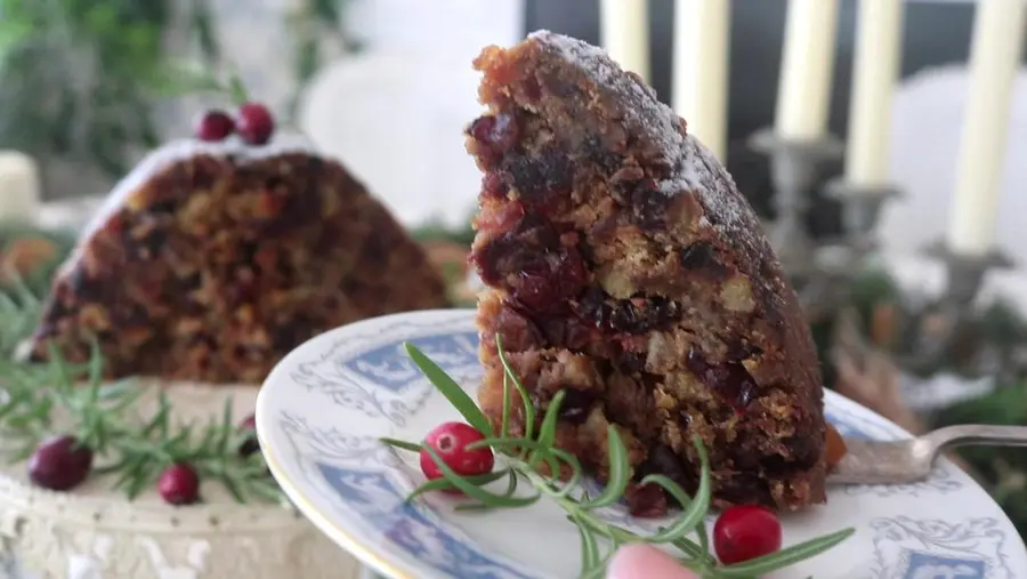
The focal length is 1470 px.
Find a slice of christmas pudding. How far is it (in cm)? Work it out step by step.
Pixel: (635, 284)
Edges: (494, 48), (771, 507)
Apparent size = √((771 − 494)² + (507 − 48)²) = 536 px
True size ≈ 11.4 cm
Distance = focal length × true size ÷ apparent size = 1470 × 11.4 ÷ 536 = 31.3 cm
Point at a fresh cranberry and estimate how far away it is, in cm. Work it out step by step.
Pixel: (455, 451)
Edges: (421, 450), (494, 457)
Apparent size = √((494 − 421)² + (457 − 450)²) = 73 px
True size ≈ 1.5 cm
Distance = focal length × true size ÷ apparent size = 1470 × 1.5 ÷ 73 = 30.2 cm
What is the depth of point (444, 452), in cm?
29.6
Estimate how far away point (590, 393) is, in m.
0.322
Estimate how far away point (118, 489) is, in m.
0.393
